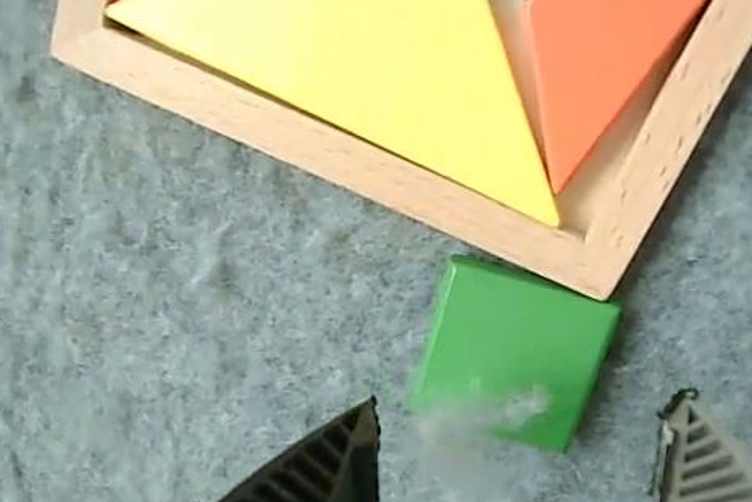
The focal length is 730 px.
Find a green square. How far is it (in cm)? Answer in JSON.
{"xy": [513, 352], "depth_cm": 14.6}
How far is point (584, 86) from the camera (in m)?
0.127
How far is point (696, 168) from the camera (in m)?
0.138
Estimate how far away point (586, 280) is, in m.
0.140
